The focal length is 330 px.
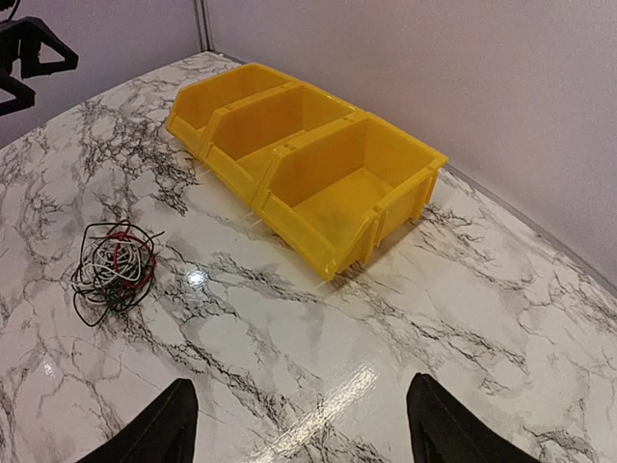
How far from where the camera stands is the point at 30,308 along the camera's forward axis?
290 millimetres

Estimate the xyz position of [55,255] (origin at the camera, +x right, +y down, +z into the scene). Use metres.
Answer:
(-0.311, 0.033, 0.343)

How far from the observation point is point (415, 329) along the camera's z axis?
284 mm

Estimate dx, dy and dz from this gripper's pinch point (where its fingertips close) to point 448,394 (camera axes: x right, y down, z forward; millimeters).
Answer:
(39, -7, -17)

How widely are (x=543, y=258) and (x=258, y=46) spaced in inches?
26.90

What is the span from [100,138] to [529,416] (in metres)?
0.728

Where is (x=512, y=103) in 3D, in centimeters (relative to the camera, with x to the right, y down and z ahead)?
(26.1, -15.5, 33.4)

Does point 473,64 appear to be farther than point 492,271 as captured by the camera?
Yes

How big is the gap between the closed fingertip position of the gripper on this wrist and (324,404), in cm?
17.4

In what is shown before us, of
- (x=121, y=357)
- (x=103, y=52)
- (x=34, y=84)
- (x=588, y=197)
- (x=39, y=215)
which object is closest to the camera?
(x=121, y=357)

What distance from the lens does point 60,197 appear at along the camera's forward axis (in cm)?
41.5

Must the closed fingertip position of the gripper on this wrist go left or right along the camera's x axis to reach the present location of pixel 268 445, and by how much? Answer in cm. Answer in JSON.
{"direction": "left", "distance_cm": 2.6}

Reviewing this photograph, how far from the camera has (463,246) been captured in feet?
1.135

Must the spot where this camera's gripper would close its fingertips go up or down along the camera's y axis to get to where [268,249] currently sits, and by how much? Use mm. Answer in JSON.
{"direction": "up", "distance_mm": 31}

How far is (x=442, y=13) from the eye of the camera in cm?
33.7

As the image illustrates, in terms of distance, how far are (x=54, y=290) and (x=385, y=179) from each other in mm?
427

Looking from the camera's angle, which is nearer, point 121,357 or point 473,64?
point 121,357

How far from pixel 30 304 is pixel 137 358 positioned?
17.3cm

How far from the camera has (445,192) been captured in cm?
40.5

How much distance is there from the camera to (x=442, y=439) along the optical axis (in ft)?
0.229

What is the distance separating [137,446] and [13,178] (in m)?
0.661

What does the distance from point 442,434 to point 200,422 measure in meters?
0.225

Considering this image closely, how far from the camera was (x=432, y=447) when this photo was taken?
0.077 metres

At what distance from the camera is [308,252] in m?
0.303

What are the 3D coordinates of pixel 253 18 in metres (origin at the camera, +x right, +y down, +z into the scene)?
(-0.105, -0.462, 0.628)

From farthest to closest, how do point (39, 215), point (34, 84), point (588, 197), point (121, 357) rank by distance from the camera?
point (34, 84) → point (39, 215) → point (588, 197) → point (121, 357)

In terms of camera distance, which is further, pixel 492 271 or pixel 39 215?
pixel 39 215
